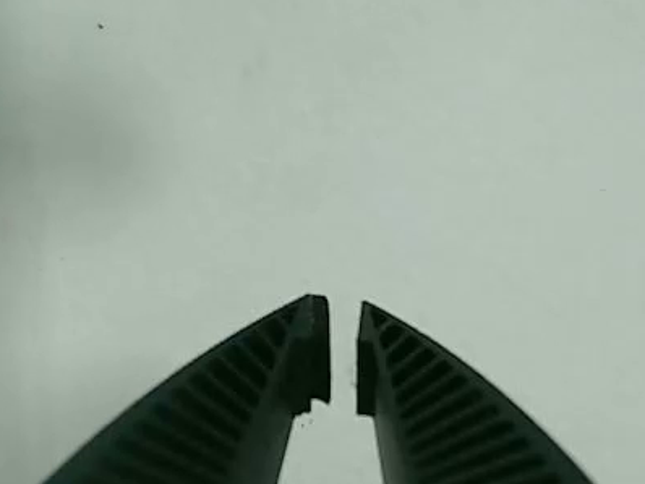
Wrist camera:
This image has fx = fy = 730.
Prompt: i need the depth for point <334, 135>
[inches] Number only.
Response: 7.2

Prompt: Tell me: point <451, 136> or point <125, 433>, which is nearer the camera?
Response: point <125, 433>

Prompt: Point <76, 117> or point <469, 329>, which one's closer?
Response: point <76, 117>

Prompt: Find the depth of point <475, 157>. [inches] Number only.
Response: 7.6

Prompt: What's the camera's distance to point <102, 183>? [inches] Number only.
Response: 6.8

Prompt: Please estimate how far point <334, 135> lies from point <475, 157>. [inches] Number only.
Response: 1.6

